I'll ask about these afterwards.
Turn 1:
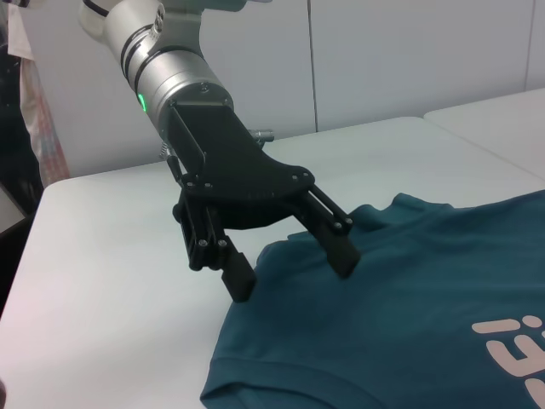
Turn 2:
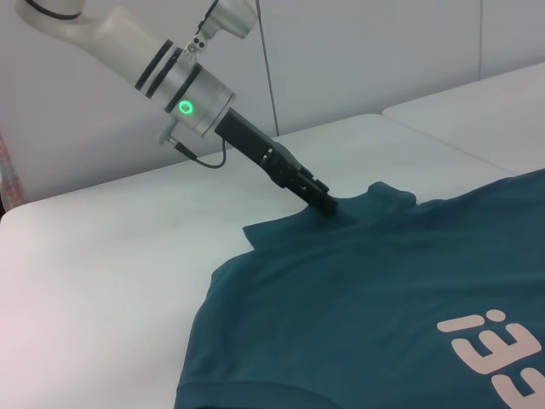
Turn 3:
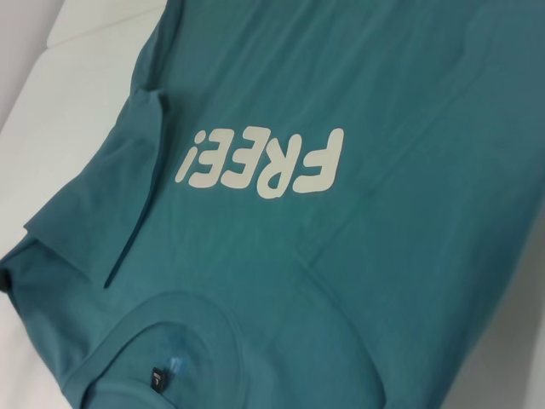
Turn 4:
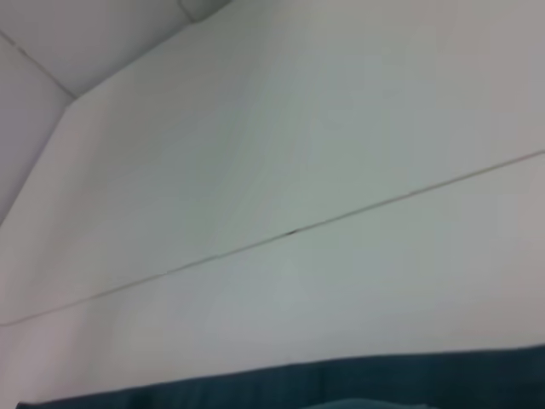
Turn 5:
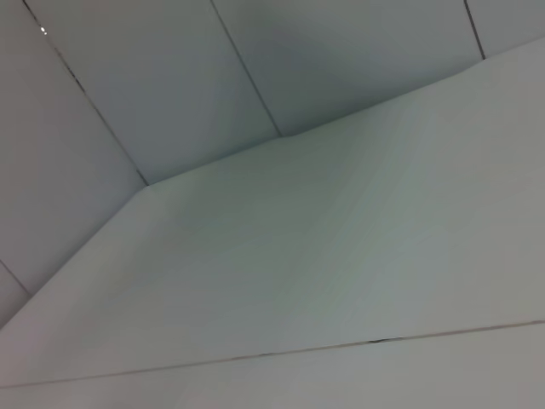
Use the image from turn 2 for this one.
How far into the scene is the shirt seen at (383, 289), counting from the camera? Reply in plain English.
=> Estimated at 44.9 centimetres.
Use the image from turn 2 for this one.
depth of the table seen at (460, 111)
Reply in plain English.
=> Somewhere near 82.1 centimetres.
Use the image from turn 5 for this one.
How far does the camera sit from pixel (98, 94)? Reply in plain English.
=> It's roughly 114.5 centimetres from the lens.
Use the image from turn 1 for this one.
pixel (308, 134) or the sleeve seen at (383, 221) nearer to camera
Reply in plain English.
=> Looks like the sleeve seen at (383, 221).
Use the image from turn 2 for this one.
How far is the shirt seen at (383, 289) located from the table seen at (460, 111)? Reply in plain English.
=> Around 47.6 centimetres.
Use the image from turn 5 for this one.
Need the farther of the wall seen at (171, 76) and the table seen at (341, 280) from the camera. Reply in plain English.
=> The wall is farther.
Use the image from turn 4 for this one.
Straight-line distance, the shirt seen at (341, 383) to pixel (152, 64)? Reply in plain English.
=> 82.0 centimetres or so.
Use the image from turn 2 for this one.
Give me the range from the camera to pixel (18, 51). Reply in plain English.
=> About 70.5 centimetres.
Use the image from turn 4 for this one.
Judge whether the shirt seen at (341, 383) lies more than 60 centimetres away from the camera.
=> No
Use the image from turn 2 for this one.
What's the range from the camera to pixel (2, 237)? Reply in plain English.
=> That's 68.4 centimetres.
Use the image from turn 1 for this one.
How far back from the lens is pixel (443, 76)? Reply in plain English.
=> 89.5 centimetres, roughly.
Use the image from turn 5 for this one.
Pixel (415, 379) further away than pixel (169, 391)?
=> No
